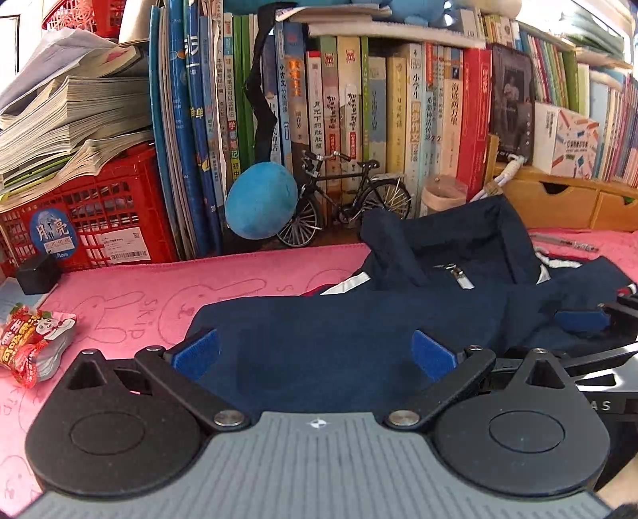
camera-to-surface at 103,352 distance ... 7.8 inches
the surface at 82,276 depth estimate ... 11.2 inches
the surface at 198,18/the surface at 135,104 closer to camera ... the surface at 198,18
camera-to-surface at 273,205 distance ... 10.4 inches
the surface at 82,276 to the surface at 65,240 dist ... 2.1 inches
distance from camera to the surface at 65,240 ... 10.8 inches
